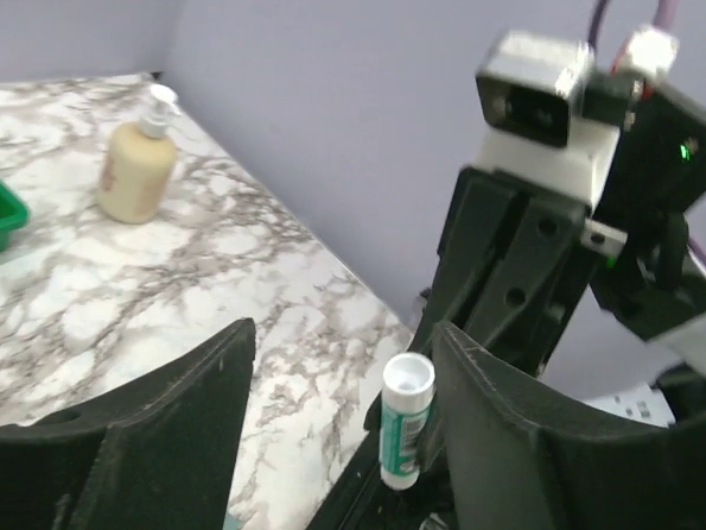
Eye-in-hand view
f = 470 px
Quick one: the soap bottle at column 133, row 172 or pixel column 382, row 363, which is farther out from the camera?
pixel column 382, row 363
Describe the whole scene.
A marble-patterned table stands against plain, pale grey-purple walls, with a cream pump bottle and part of a green object on it. In front, black gripper fingers reach in from the bottom edge around a small white and green tube. Another black robot arm with a camera-like device on it comes in from the right.
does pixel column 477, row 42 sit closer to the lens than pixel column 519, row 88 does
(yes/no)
no
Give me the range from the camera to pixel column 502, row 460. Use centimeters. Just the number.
7.4
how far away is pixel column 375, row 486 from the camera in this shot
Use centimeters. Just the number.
57.2
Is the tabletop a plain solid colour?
No, it has a marble pattern.
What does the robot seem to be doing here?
Two robot grippers seem to be handling a small tube, perhaps passing it from one to the other.
